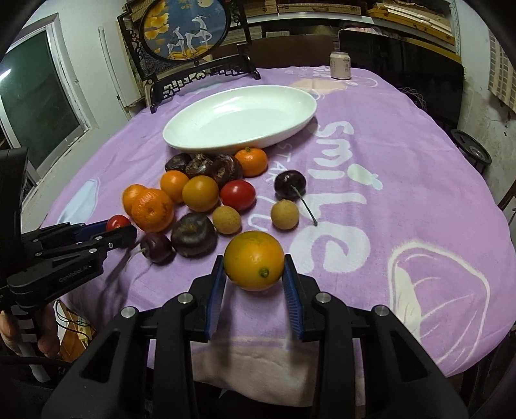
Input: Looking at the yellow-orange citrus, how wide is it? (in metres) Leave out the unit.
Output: 0.03
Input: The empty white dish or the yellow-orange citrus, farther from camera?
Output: empty white dish
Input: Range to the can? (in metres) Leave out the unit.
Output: 0.43
